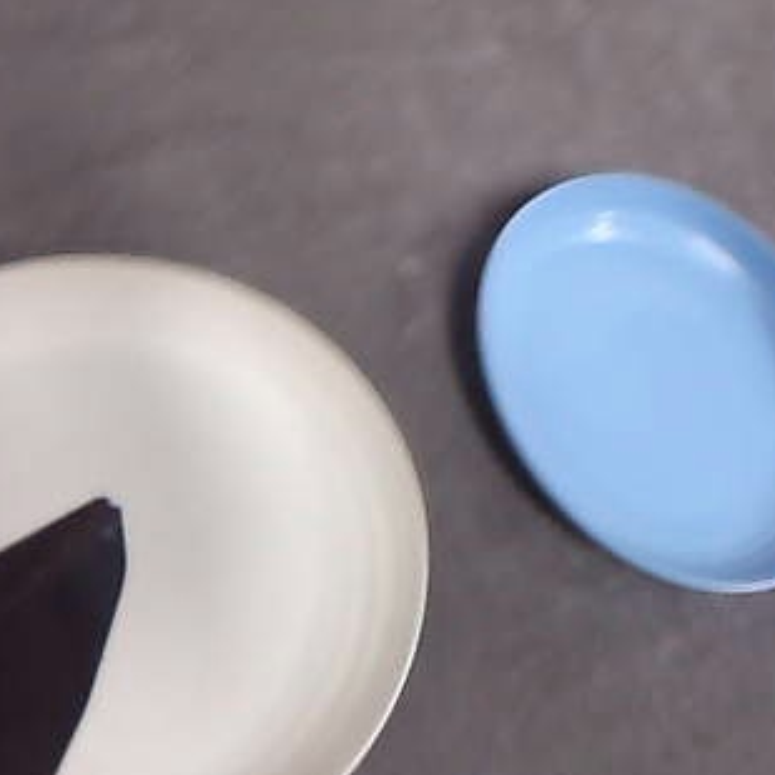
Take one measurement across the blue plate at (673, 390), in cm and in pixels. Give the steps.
Real span ~ 19.7 cm
Edge pixels: (572, 181), (774, 584)
Apparent span = sqrt((774 - 572)**2 + (584 - 181)**2) = 451 px
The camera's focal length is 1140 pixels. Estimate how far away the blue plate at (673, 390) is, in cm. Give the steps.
Depth = focal length * real span / apparent span = 1140 * 19.7 / 451 = 49.8 cm
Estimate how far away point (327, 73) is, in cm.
52.2
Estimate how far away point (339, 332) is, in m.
0.46
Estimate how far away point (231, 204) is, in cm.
46.4
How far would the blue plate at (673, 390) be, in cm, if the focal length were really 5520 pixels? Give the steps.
Depth = focal length * real span / apparent span = 5520 * 19.7 / 451 = 241.1 cm
